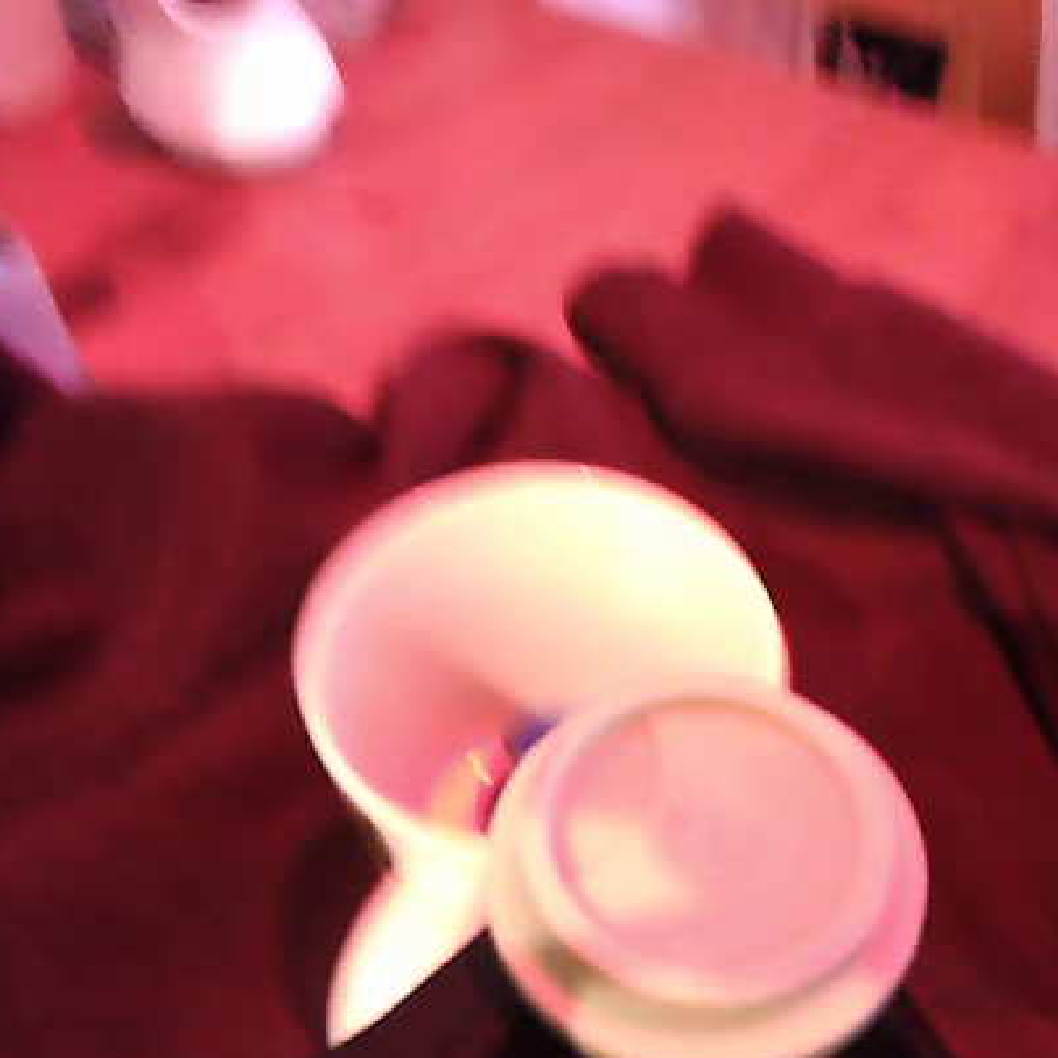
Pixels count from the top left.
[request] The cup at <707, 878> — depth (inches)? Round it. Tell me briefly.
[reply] In this image, the depth of the cup at <707, 878> is roughly 4 inches.
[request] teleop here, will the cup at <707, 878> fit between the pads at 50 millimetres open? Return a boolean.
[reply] true
